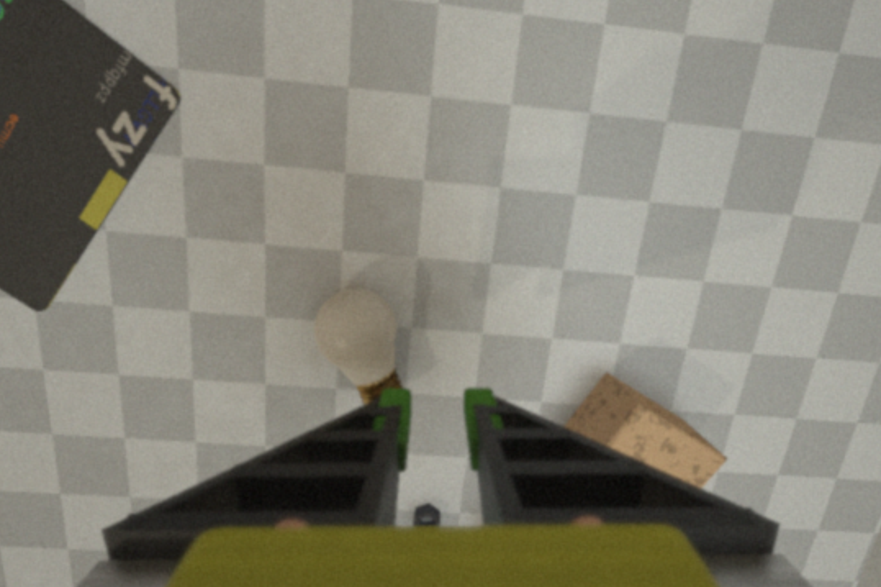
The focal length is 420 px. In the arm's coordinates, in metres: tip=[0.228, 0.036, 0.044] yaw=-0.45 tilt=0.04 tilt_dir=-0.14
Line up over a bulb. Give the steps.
Bulb: pixel (359, 340)
Where the gripper would land: (432, 346)
Error right in the picture ≈ -0.021 m
Error up in the picture ≈ 0.012 m
Picture right, in the arm's axes = (cos(yaw), sin(yaw)) = (cos(-0.45), sin(-0.45)) = (0.900, -0.435)
Picture up, in the arm's axes = (-sin(yaw), cos(yaw)) = (0.435, 0.900)
Move = error right · picture right + error up · picture up = -0.021 · (0.900, -0.435) + 0.012 · (0.435, 0.900) = (-0.014, 0.020) m
New position = tip + move = (0.228, 0.036) + (-0.014, 0.020) = (0.214, 0.056) m
Length of the move = √((-0.014)² + 0.020²) = 0.024 m
Lined up already (within 0.02 m)? 0.024 ≥ 0.02, so no
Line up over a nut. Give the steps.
Nut: pixel (426, 512)
Where the gripper would land: (432, 346)
Error right in the picture ≈ -0.003 m
Error up in the picture ≈ -0.063 m
Picture right, in the arm's axes = (cos(yaw), sin(yaw)) = (cos(-0.45), sin(-0.45)) = (0.900, -0.435)
Picture up, in the arm's axes = (-sin(yaw), cos(yaw)) = (0.435, 0.900)
Move = error right · picture right + error up · picture up = -0.003 · (0.900, -0.435) + (-0.063) · (0.435, 0.900) = (-0.030, -0.055) m
New position = tip + move = (0.228, 0.036) + (-0.030, -0.055) = (0.198, -0.019) m
Length of the move = √((-0.030)² + (-0.055)²) = 0.063 m
Lined up already (within 0.02 m)? 0.063 ≥ 0.02, so no
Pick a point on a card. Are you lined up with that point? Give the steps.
Card: pixel (30, 138)
Where the gripper would land: (432, 346)
Error right in the picture ≈ -0.117 m
Error up in the picture ≈ 0.068 m
Picture right, in the arm's axes = (cos(yaw), sin(yaw)) = (cos(-0.45), sin(-0.45)) = (0.900, -0.435)
Picture up, in the arm's axes = (-sin(yaw), cos(yaw)) = (0.435, 0.900)
Move = error right · picture right + error up · picture up = -0.117 · (0.900, -0.435) + 0.068 · (0.435, 0.900) = (-0.076, 0.112) m
New position = tip + move = (0.228, 0.036) + (-0.076, 0.112) = (0.152, 0.148) m
Length of the move = √((-0.076)² + 0.112²) = 0.135 m
Lined up (within 0.02 m)? 0.135 ≥ 0.02, so no
